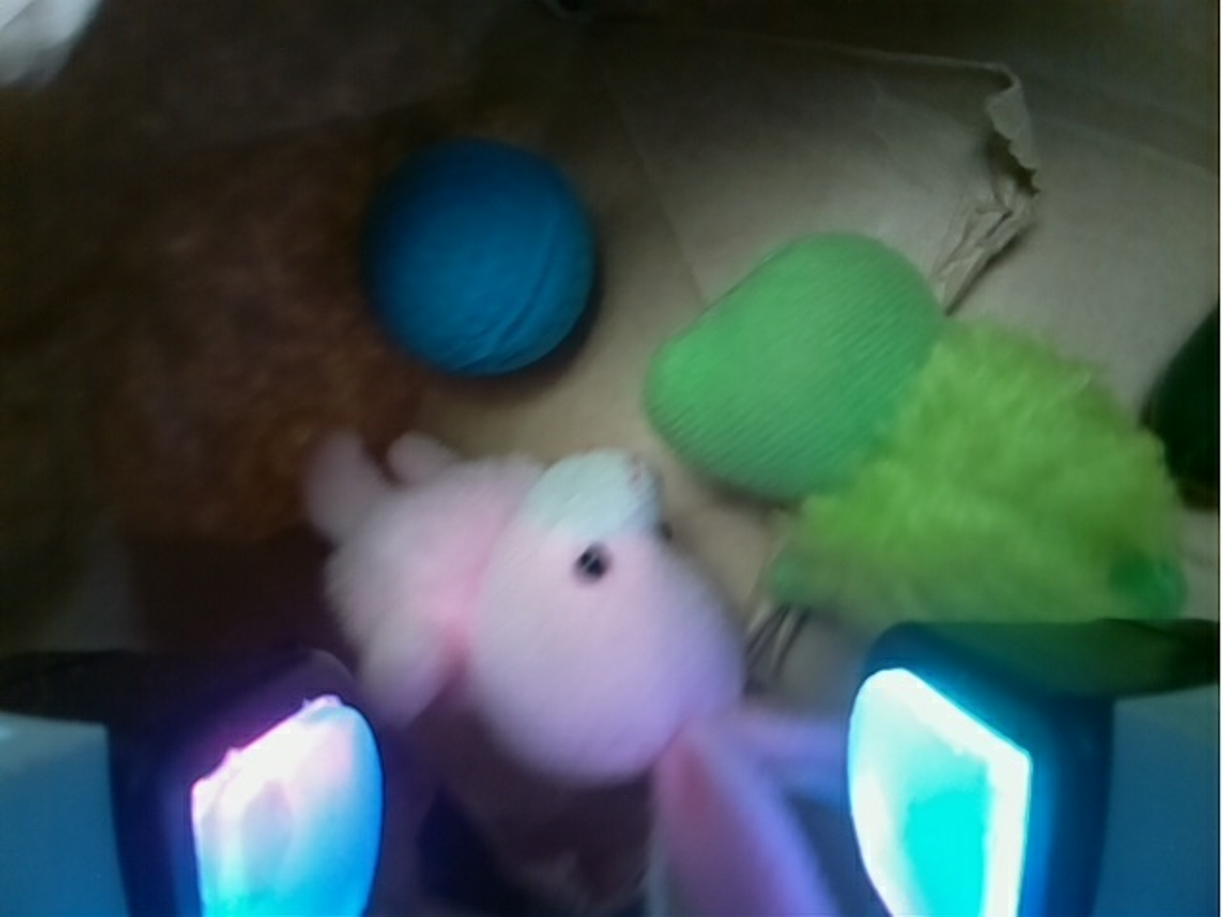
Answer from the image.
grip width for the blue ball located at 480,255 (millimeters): 40
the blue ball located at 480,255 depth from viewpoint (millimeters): 99
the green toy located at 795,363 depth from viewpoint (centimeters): 7.2
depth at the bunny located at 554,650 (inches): 3.0
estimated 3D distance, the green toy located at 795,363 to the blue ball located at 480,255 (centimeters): 5.4
